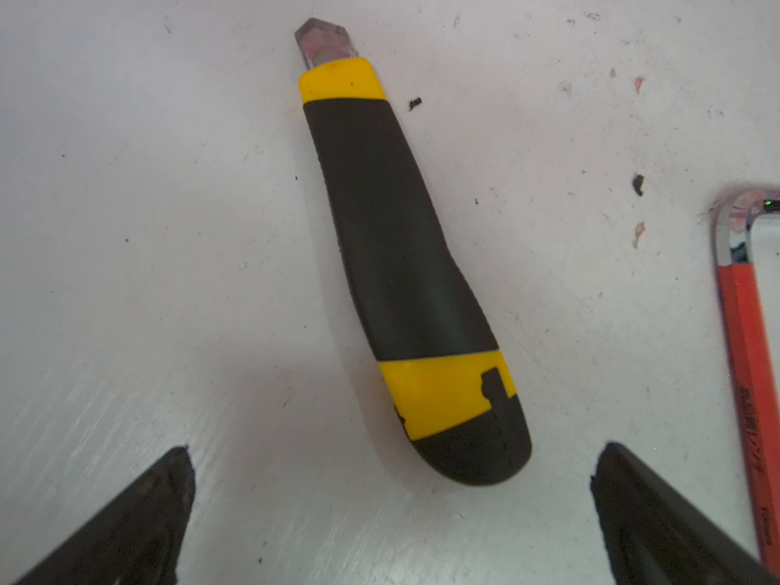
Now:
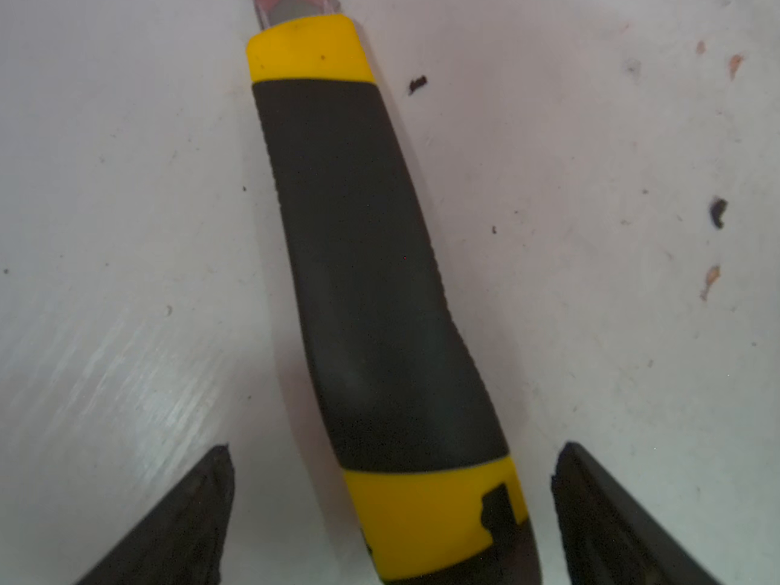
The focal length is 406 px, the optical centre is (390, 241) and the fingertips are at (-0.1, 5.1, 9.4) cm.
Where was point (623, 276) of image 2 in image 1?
[573, 231]
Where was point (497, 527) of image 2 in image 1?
[493, 397]
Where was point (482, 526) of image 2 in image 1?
[482, 396]
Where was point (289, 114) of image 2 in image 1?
[330, 122]
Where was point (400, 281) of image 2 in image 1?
[413, 227]
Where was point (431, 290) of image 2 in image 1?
[436, 233]
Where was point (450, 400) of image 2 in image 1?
[453, 307]
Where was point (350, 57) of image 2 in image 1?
[369, 83]
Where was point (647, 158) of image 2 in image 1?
[583, 149]
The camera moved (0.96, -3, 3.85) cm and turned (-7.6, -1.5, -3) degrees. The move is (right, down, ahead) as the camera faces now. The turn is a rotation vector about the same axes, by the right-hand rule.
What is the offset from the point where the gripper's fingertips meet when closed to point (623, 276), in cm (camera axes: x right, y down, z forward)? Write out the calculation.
Same point in image 1: (573, 231)
Lens distortion: small
Corrected for the turn = (573, 231) rotated by (7.6, 1.5, 3) degrees = (590, 186)
Parallax in y = 186 − 276 = -90 px
Pixels from centre = 186 − 241 = -55 px
Depth = (focal length × move down − pixels from centre × move ahead) / parallax = (406 × (-3) − (-55) × 3.85) / (-90) = (-1218 − (-211.75)) / (-90) = -1006.25 / (-90) = 11.2 cm
Right of the camera = (x − centre x) × depth / focal length = (623 − 390) × 11.2 / 406 = 6.4 cm
Down from the camera = (y − centre y) × depth / focal length = (276 − 241) × 11.2 / 406 = 1.0 cm
Offset = (right, down, depth) − fingertips = (6.4, 1.0, 11.2) − (-0.1, 5.1, 9.4) = (6.5, -4.1, 1.8) cm
Between the fingers? no
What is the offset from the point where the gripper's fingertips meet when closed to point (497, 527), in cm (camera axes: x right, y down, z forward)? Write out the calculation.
Same point in image 1: (493, 397)
Lens distortion: small
Corrected for the turn = (493, 397) rotated by (7.6, 1.5, 3) degrees = (493, 344)
Parallax in y = 344 − 527 = -183 px
Pixels from centre = 344 − 241 = 103 px
Depth = (focal length × move down − pixels from centre × move ahead) / parallax = (406 × (-3) − 103 × 3.85) / (-183) = (-1218 − 396.55) / (-183) = -1614.55 / (-183) = 8.8 cm
Right of the camera ≈ 2.3 cm
Down from the camera ≈ 5.8 cm
Offset = (right, down, depth) − fingertips = (2.3, 5.8, 8.8) − (-0.1, 5.1, 9.4) = (2.4, 0.7, -0.6) cm
Between the fingers? maybe
